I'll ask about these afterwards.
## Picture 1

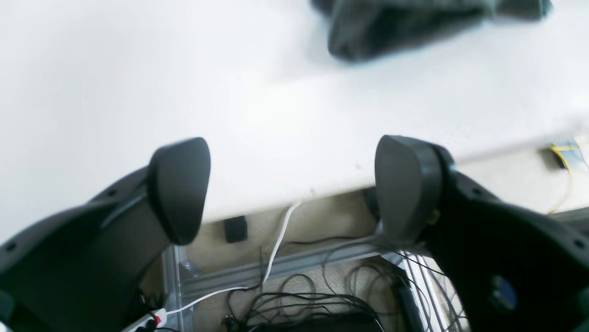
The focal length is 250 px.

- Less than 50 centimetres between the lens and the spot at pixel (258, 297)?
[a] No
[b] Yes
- [a]
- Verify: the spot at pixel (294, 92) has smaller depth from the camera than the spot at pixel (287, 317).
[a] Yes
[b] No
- [a]
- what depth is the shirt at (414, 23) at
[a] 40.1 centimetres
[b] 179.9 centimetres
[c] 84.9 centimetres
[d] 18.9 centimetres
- [d]
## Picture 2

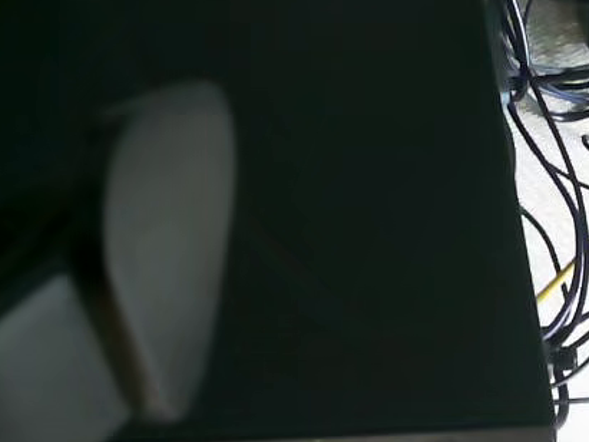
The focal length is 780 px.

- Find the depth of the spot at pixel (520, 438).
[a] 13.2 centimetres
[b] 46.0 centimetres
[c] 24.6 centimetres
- [c]
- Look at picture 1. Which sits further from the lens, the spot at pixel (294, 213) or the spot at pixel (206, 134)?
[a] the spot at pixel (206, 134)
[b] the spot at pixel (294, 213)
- [b]
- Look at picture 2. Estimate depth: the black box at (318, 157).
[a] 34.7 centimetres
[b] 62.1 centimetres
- [a]
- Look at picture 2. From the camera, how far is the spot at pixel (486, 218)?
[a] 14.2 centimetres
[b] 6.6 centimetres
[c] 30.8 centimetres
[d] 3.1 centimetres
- [c]
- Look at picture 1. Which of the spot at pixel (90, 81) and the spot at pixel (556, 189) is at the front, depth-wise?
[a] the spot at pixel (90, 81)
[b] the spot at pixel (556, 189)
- [a]
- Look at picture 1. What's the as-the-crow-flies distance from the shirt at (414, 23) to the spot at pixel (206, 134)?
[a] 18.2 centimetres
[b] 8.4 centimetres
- [a]
